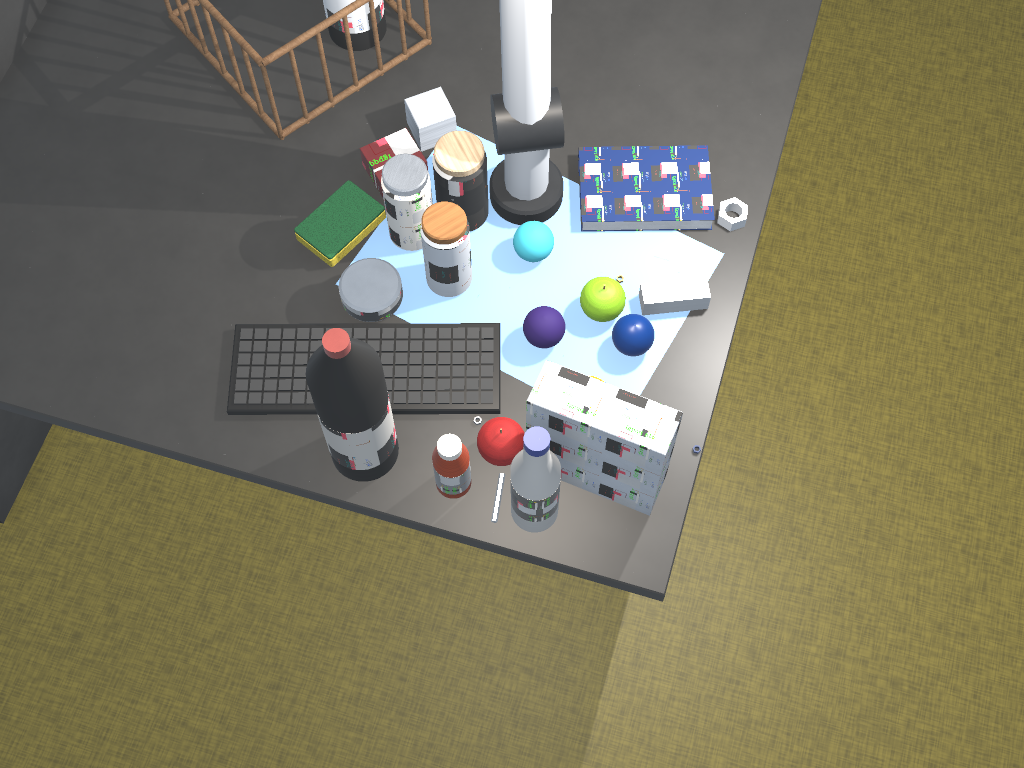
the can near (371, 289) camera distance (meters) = 1.81
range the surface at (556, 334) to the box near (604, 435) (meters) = 0.26
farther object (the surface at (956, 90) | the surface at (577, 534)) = surface at (956, 90)
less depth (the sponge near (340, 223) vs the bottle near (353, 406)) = bottle
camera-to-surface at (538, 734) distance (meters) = 2.22
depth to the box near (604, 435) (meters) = 1.55
